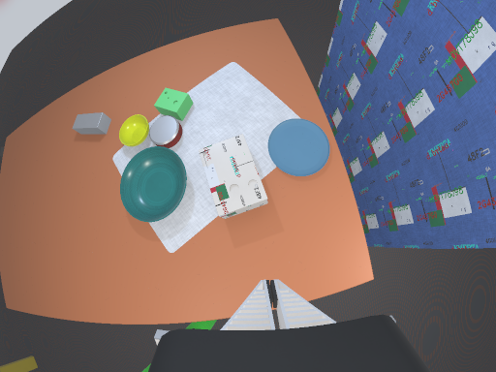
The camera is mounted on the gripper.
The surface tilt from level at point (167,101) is 0 deg.
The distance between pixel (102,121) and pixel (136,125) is 12 cm.
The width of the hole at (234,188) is 2 cm.
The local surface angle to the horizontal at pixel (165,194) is 1 deg.
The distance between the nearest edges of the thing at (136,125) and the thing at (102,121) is 9 cm.
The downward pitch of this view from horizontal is 76 deg.
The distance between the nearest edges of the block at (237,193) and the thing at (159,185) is 4 cm.
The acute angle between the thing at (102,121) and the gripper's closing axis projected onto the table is 8 deg.
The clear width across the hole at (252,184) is 2 cm.
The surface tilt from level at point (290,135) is 0 deg.
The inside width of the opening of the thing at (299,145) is 15 cm.
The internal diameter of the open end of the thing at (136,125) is 9 cm.
